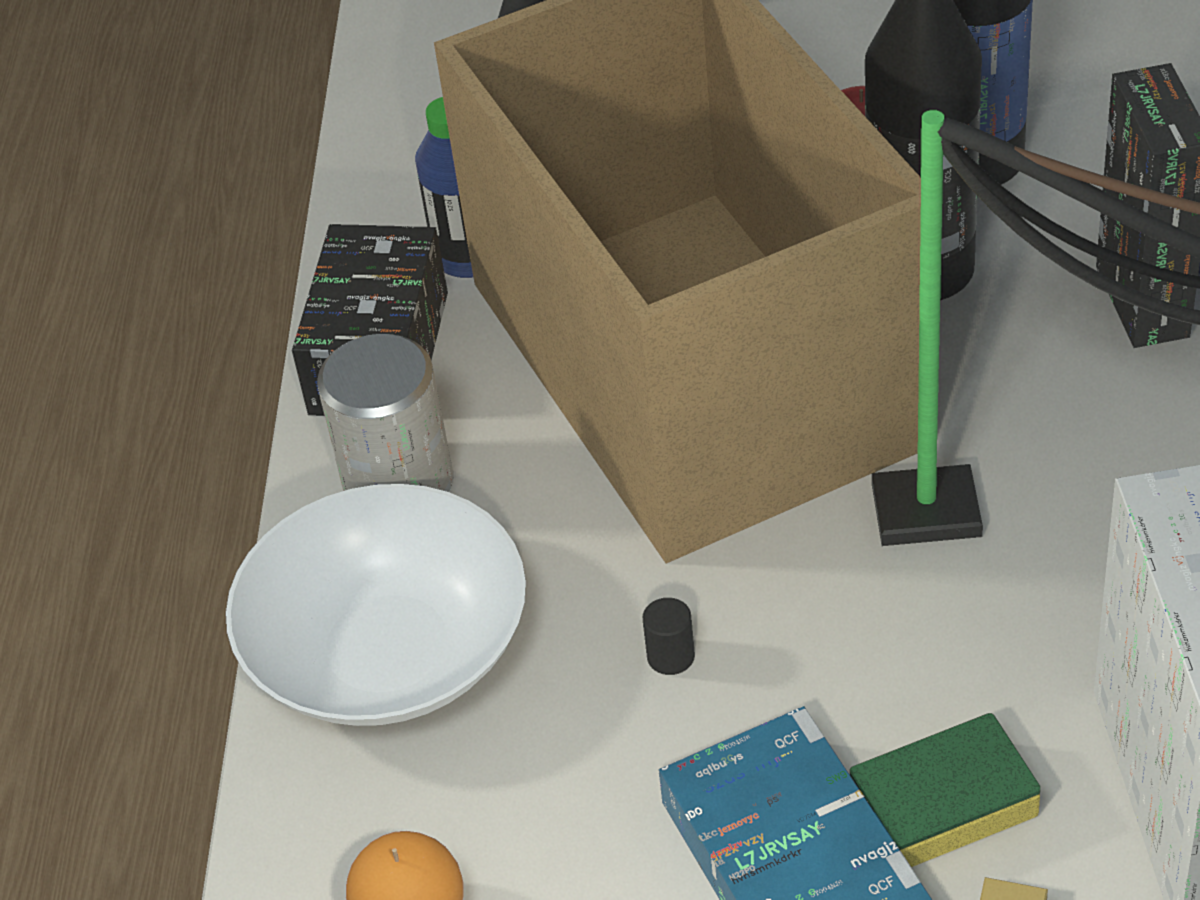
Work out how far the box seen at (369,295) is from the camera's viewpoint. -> About 1.70 meters.
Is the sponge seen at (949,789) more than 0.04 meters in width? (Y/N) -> Y
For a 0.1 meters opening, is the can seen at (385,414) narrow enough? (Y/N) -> Y
